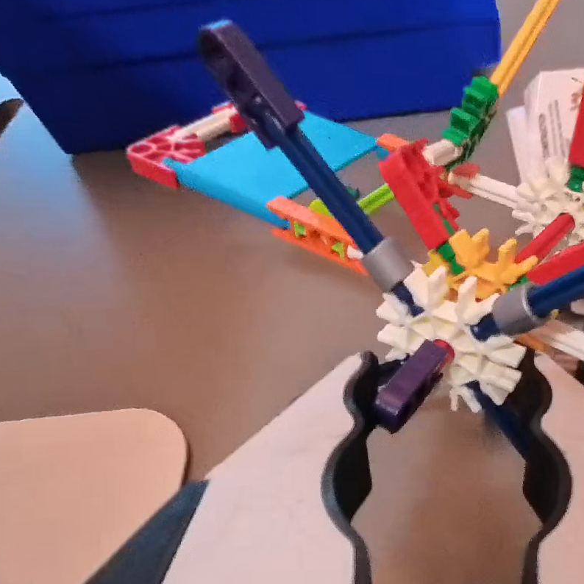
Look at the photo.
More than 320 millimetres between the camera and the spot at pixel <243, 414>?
No

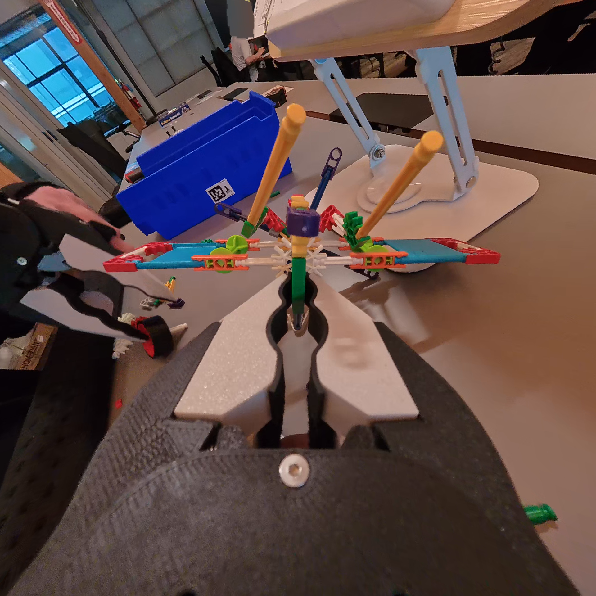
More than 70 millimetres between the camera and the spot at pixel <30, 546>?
Yes

